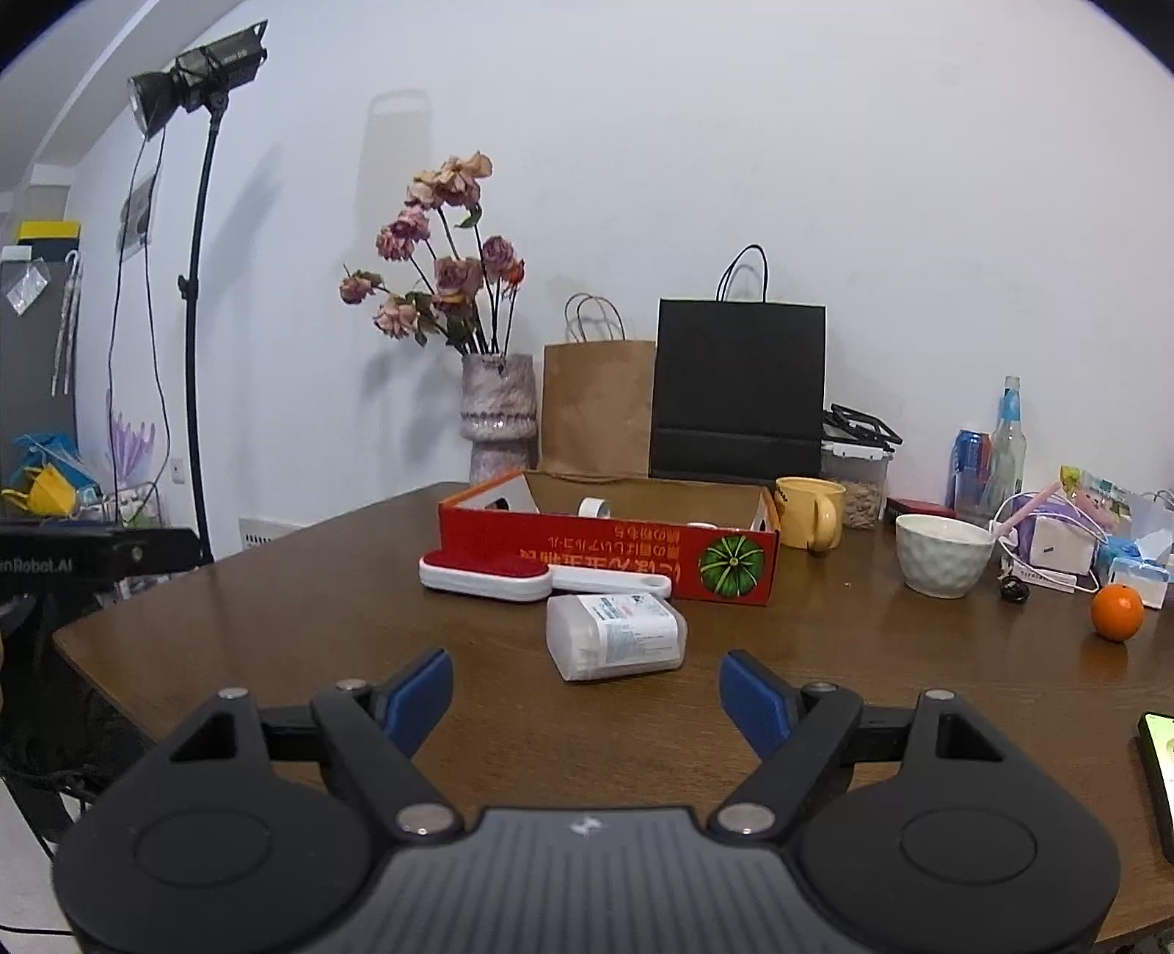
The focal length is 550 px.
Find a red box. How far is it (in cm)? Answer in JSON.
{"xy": [607, 561], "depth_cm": 50.2}
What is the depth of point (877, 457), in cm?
71.0
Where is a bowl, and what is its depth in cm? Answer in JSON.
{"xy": [944, 554], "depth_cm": 46.3}
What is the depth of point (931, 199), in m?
0.657
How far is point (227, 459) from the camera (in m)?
1.331
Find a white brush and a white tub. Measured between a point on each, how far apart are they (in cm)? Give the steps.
White brush: pixel (489, 577), depth ≈ 47.7 cm
White tub: pixel (614, 634), depth ≈ 35.5 cm
Gap across the image ≈ 10.8 cm
Depth gap = 47.7 - 35.5 = 12.2 cm
Total distance = sqrt(gap across the image^2 + depth gap^2) = sqrt(10.8^2 + 12.2^2) = 16.3 cm
